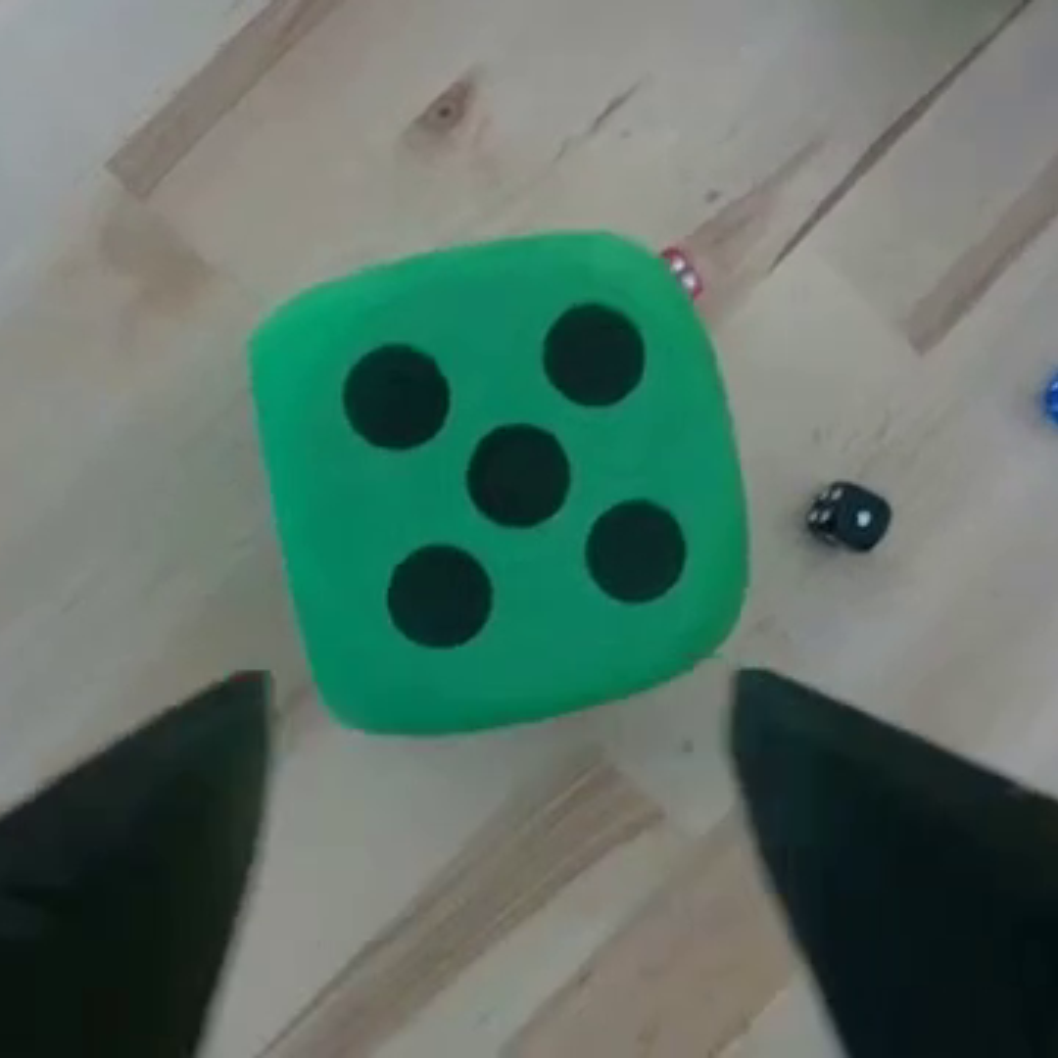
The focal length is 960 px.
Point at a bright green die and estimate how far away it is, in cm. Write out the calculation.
Pixel: (498, 483)
Opposite edges: (460, 251), (550, 716)
Span in the image = √((550 - 460)² + (716 - 251)²) = 474 px
Physical span ≈ 7.7 cm
Distance from the camera = focal length · physical span / span in the image = 960 · 7.7 / 474 = 15.6 cm
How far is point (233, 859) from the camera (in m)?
0.09
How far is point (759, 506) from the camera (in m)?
0.24
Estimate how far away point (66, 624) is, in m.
0.23
